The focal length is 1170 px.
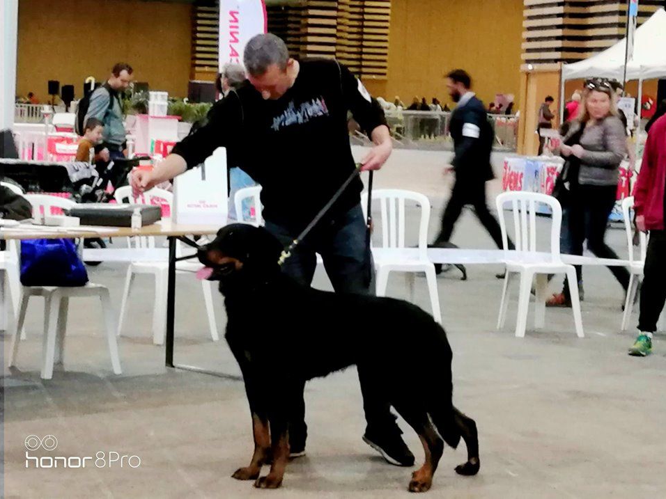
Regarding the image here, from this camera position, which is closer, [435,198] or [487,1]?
[435,198]

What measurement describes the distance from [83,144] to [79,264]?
4.87 meters

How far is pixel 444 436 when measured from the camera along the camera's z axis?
4.05 meters

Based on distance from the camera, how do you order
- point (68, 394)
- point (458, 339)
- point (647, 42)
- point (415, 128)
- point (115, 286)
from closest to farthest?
1. point (68, 394)
2. point (458, 339)
3. point (115, 286)
4. point (647, 42)
5. point (415, 128)

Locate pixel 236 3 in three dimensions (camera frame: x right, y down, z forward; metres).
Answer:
(-0.79, -2.02, 9.64)

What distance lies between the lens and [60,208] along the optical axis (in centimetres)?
602

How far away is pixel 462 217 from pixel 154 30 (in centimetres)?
2542

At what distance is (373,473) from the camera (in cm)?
420

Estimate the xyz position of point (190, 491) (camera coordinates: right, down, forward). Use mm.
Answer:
(-473, 805, 3893)

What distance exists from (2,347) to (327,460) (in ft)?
7.93

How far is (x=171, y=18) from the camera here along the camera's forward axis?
37.7 metres

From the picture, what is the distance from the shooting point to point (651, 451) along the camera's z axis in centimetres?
465

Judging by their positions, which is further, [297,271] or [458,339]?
[458,339]

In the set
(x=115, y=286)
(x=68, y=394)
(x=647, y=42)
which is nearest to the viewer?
(x=68, y=394)

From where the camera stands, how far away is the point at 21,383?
533cm

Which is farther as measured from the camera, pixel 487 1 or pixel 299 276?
pixel 487 1

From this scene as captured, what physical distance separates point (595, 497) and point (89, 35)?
34861mm

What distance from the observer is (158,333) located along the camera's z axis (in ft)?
21.0

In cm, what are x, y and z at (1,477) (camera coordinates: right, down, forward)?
(-112, 77, 396)

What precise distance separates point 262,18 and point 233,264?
6148mm

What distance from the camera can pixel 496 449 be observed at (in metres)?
4.56

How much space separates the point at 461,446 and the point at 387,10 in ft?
96.2

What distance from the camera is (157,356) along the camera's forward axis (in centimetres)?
609
